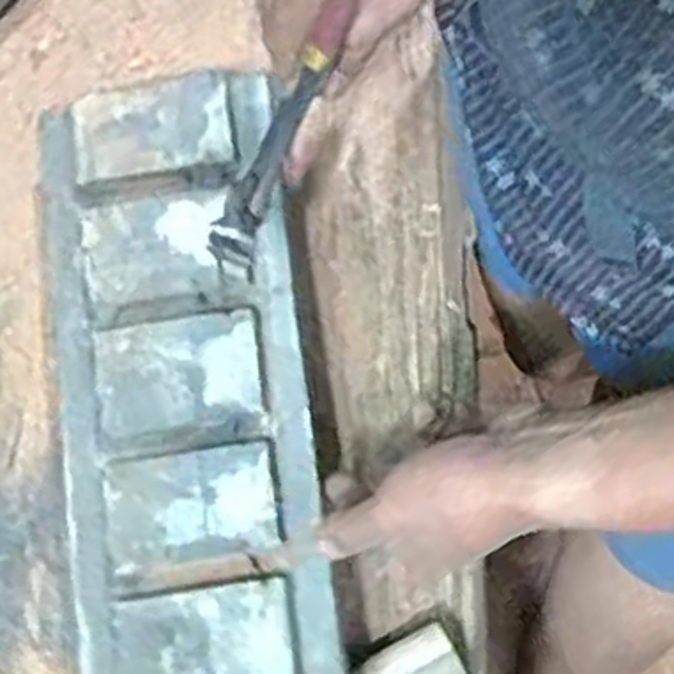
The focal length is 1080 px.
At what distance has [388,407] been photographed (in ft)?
2.16

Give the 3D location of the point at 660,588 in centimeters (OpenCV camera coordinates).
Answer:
(19.9, 15.3, 63.2)

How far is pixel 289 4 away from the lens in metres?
0.56

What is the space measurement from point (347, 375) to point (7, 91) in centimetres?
28.7

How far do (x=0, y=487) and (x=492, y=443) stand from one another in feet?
1.10

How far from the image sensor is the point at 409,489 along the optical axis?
19.19 inches

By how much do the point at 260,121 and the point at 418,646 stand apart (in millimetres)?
316

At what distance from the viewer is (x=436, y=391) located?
0.66m

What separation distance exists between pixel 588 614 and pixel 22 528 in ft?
1.24

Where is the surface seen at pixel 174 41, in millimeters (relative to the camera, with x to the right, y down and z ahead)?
(-99, -184, 751)

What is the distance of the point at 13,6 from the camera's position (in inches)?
29.82

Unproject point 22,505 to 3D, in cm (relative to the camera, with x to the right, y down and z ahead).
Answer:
(-18.5, 10.2, 66.8)

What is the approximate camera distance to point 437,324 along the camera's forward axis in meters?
0.67

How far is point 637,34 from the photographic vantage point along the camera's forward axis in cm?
32.2

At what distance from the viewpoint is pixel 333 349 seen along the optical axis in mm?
675

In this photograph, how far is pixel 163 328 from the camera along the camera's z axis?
2.048 ft

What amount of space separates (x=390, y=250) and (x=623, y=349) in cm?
19.5
